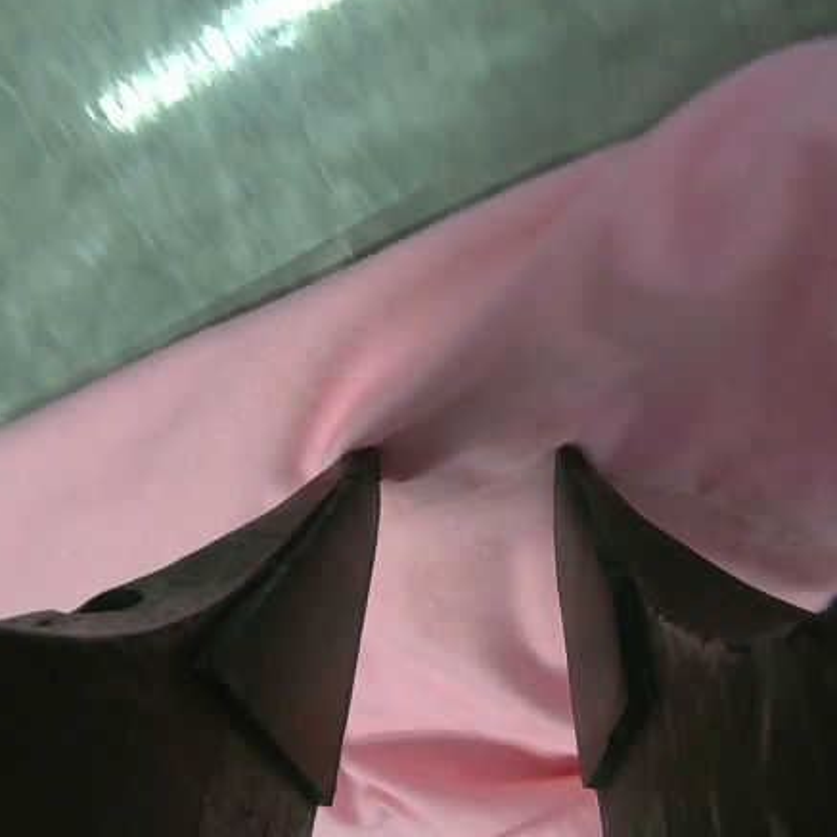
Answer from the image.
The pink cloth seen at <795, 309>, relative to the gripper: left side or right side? For the pink cloth seen at <795, 309>, it's right.
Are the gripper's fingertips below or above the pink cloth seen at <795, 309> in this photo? In the photo, the gripper's fingertips are below the pink cloth seen at <795, 309>.
